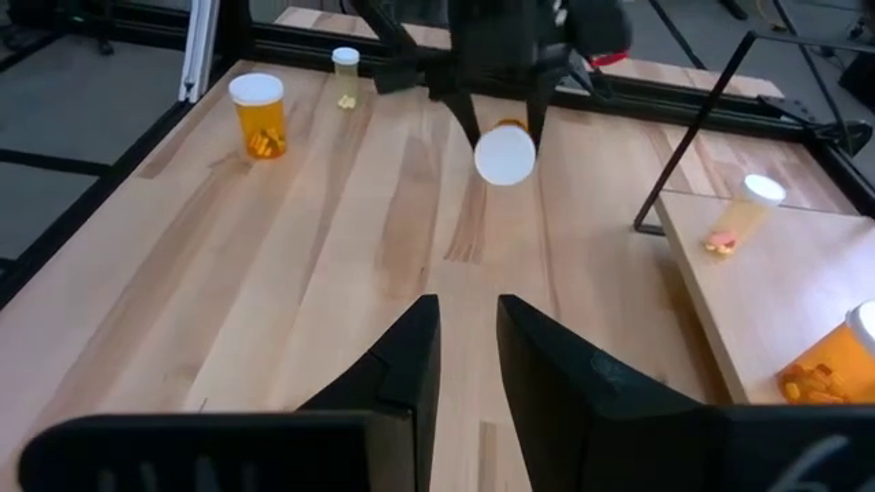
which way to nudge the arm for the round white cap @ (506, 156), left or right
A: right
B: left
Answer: A
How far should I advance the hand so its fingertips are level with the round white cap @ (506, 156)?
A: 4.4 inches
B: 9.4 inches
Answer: B
